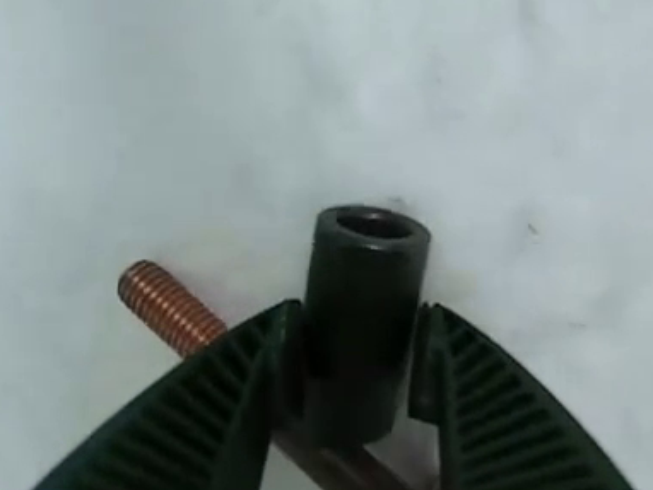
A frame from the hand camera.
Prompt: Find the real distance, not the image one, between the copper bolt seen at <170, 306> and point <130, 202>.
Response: 2.2 centimetres

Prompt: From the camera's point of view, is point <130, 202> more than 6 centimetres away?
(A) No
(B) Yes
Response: B

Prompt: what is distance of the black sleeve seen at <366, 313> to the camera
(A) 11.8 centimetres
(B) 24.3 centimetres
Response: A

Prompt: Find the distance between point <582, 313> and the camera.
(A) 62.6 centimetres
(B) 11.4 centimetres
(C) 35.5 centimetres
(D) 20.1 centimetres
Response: B

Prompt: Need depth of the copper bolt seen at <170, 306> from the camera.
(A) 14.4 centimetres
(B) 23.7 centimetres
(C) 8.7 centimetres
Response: A

